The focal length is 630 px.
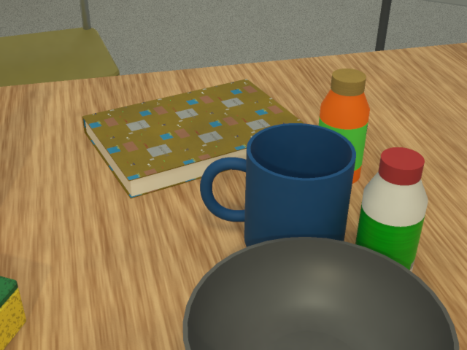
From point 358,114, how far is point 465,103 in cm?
24.6

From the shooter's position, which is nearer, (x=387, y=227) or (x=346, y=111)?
(x=387, y=227)

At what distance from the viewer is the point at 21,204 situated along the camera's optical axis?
566 mm

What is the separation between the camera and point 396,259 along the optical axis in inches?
18.23

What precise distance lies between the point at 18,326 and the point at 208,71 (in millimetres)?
454

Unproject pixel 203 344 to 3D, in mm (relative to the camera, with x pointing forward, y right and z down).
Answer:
(401, -19, 108)

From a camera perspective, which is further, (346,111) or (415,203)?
(346,111)

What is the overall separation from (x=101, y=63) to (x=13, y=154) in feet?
4.337

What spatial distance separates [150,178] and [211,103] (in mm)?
149

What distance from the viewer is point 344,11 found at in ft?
12.032

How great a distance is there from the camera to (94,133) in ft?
2.079

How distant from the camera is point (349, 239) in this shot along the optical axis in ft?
1.741

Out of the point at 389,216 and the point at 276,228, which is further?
the point at 276,228

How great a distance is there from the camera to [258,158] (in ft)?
1.688

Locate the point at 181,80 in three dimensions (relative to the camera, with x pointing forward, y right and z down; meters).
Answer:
(0.783, -0.065, -0.117)

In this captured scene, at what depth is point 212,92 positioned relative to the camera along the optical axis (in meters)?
0.712

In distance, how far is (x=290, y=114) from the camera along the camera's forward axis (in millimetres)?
671
